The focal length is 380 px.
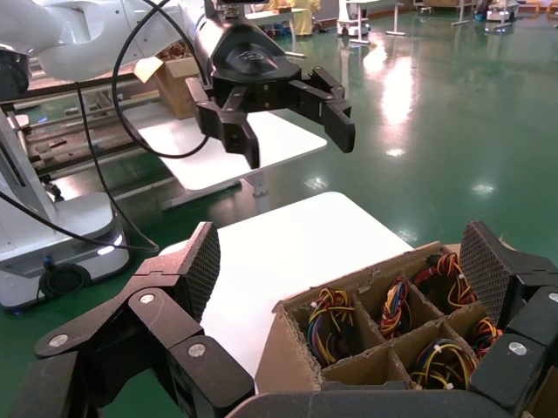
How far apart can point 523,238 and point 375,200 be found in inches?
36.30

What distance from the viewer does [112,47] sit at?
1.807ft

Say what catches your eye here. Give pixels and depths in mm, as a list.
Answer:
- white platform (289, 244): 1068 mm

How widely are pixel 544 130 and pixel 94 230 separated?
11.468 ft

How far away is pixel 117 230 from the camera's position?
209.6 cm

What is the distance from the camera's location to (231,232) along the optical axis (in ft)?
3.756

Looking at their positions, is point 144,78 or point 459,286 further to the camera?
point 144,78

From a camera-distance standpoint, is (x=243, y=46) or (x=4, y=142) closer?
(x=243, y=46)

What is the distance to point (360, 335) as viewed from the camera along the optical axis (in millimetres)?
481

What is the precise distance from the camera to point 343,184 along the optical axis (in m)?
2.771

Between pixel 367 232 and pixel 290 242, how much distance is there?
22.6 centimetres

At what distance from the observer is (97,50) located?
551 mm

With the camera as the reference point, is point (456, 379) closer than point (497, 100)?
Yes

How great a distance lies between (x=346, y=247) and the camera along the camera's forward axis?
1.025m

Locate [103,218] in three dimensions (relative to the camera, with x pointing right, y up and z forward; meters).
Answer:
(-0.917, -0.049, 2.088)

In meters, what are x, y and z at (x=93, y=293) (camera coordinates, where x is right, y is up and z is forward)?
(-0.962, -0.446, 2.074)

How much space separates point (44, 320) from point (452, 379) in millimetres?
2103

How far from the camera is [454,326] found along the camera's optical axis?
0.447m
